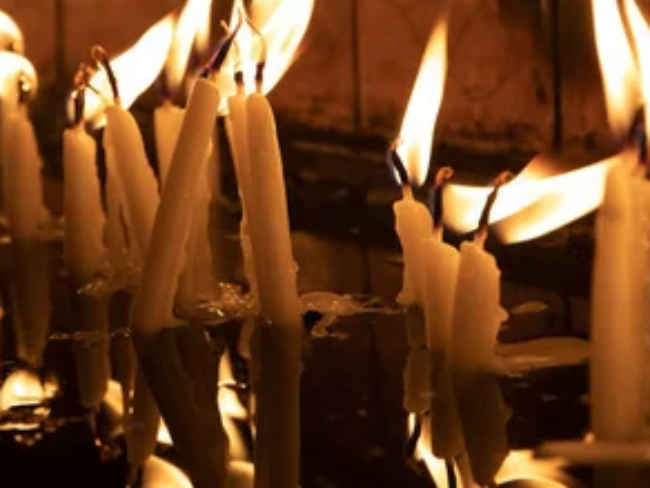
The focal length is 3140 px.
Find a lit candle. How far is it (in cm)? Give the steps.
Pixel: (622, 306)
Endpoints: (617, 440), (626, 159)
Size in the image = √((626 - 617)² + (440 - 159)²) = 281 px
Actual size ≈ 7.2 cm
Depth = focal length × actual size / size in the image = 3140 × 7.2 / 281 = 80.5 cm
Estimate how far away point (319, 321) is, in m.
0.963
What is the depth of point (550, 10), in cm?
117.7
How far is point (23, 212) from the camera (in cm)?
112.2
